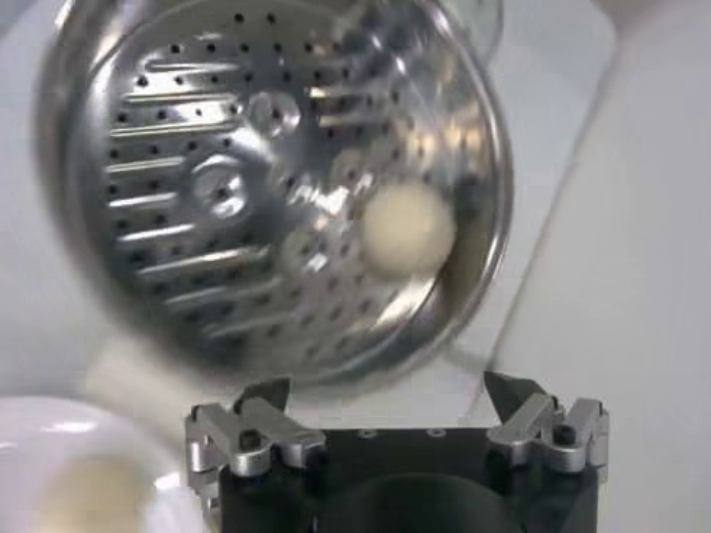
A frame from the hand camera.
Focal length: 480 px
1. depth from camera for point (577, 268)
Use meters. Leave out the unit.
0.544
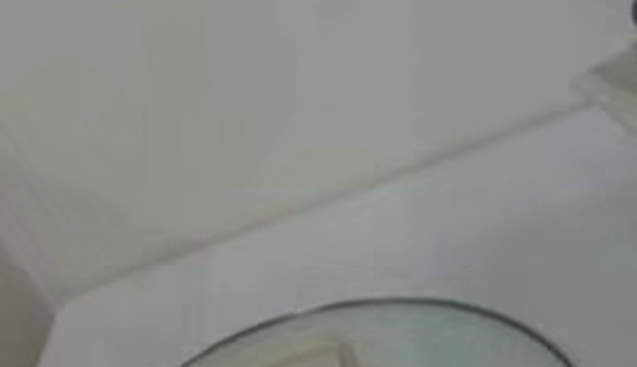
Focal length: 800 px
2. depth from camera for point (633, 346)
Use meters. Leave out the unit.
0.423
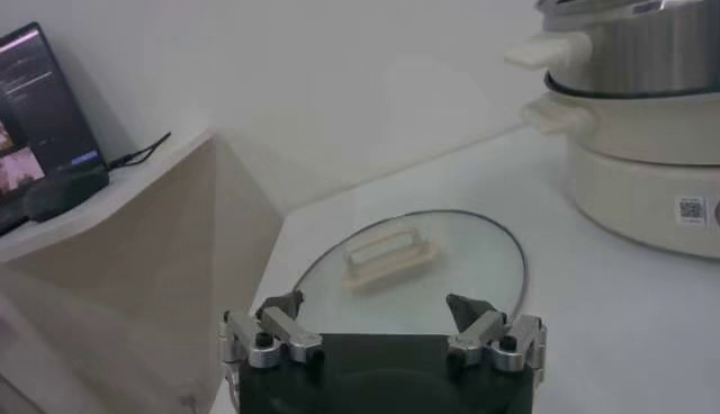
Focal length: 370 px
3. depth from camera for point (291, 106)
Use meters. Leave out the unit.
0.641
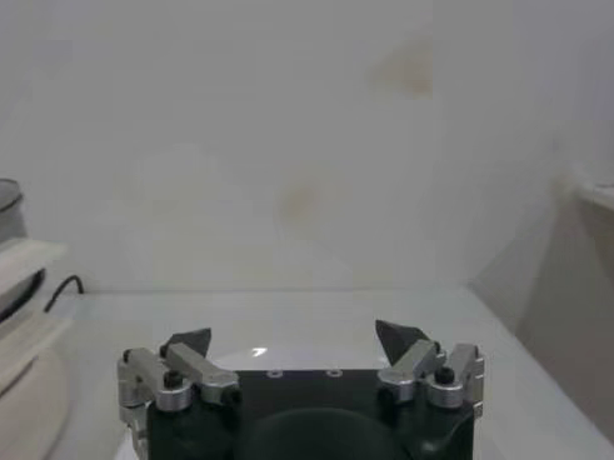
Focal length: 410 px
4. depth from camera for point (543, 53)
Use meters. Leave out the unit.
0.558
